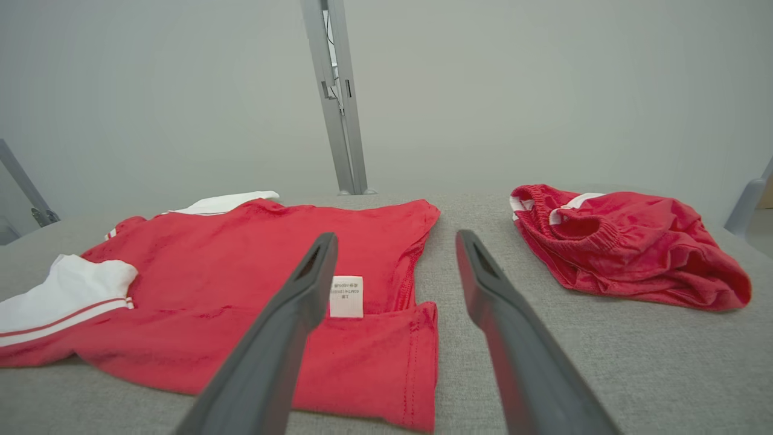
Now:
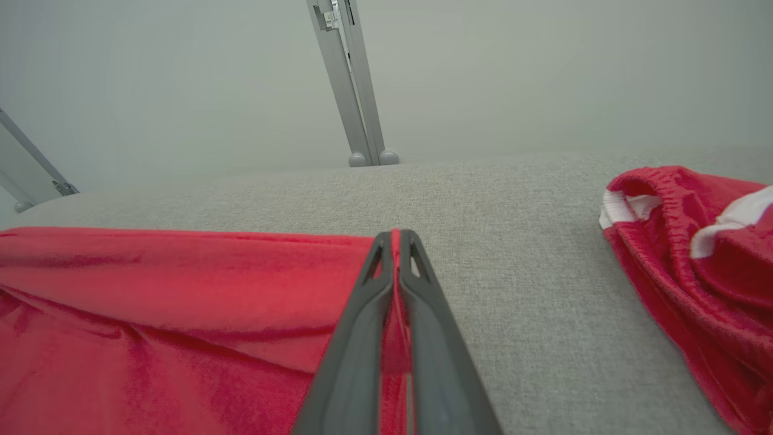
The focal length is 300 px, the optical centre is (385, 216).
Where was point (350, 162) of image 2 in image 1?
[338, 195]
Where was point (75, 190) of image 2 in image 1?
[56, 217]
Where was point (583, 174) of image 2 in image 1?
[505, 197]
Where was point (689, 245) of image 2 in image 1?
[548, 218]
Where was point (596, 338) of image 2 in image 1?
[508, 263]
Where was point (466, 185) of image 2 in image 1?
[437, 202]
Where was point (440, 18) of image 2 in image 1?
[413, 97]
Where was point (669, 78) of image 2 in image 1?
[566, 144]
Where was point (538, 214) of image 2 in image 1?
[480, 215]
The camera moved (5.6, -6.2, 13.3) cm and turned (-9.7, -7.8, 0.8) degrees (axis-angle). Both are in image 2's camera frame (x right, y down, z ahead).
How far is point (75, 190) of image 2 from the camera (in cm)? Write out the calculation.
Same point in image 1: (56, 217)
Lens distortion: too large to triangulate
Depth ≈ 92.2 cm
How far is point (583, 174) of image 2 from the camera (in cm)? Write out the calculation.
Same point in image 1: (505, 197)
Lens distortion: small
With the camera's turn undone = (505, 197) rotated by (9.7, 7.8, -0.8) degrees = (559, 140)
Disparity in y = 140 − 174 = -34 px
Pixels from centre = 140 − 216 = -76 px
Depth = (focal length × move down − pixels from centre × move ahead) ÷ disparity = (300 × (-6.2) − (-76) × 13.3) ÷ (-34) = (-1860 − (-1010.8)) ÷ (-34) = -849.2 ÷ (-34) = 25.0 cm
